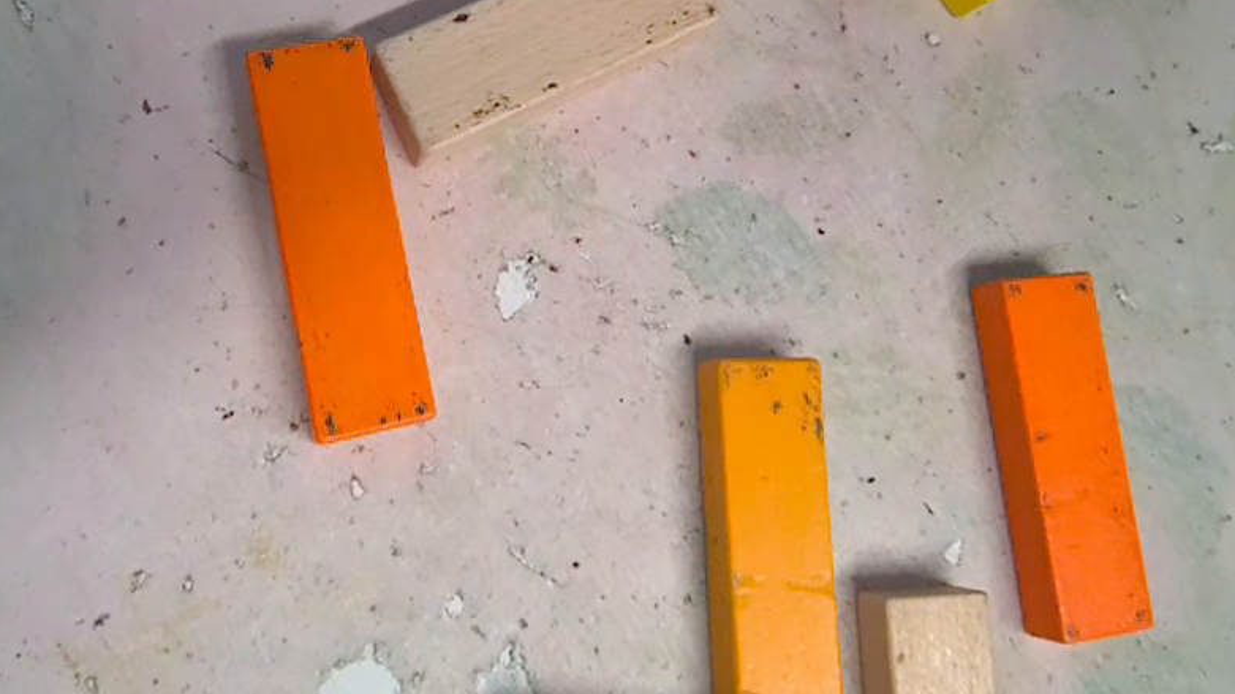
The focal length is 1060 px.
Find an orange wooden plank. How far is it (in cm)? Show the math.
Location: (1082, 580)
Edges: (1000, 467), (1123, 447)
Apparent size = sqrt((1123 - 1000)^2 + (467 - 447)^2) = 125 px
Actual size: about 3.3 cm
Depth = focal length * actual size / apparent size = 1060 * 3.3 / 125 = 28.0 cm
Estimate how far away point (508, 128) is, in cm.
27.2
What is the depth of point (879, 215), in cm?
29.4
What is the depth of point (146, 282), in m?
0.25
